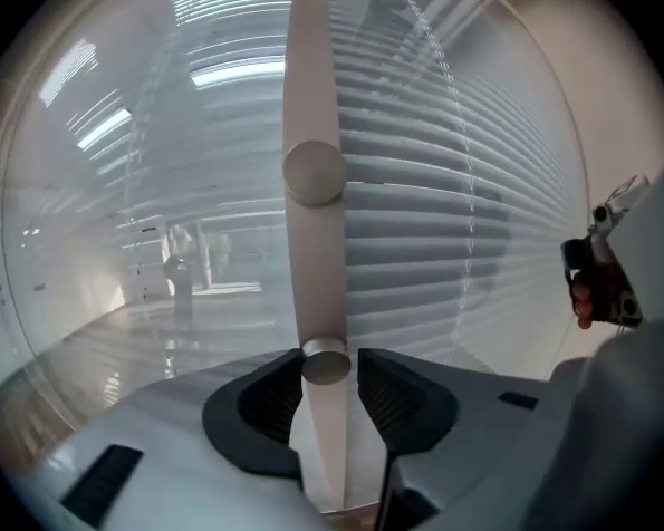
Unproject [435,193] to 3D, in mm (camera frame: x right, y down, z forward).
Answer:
(103, -72, 146)

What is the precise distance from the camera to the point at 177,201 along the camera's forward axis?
4.02 inches

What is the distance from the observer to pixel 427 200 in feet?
0.478

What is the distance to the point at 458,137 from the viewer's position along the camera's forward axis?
0.455 feet

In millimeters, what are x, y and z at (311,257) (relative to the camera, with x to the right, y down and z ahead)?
(-12, -5, 97)

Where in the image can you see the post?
[307, 83]

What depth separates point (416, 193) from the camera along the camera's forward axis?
0.465 feet

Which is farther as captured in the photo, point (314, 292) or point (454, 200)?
point (454, 200)

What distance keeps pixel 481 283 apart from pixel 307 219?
9.31 inches

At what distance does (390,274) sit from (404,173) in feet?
0.296

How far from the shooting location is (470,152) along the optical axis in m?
0.143

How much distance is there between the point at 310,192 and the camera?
76 mm

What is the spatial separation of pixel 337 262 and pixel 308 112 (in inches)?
3.64

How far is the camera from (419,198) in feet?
0.470

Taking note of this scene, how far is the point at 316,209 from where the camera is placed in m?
0.093

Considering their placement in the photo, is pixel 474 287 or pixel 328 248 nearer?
pixel 328 248

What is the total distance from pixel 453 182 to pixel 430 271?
0.100 metres
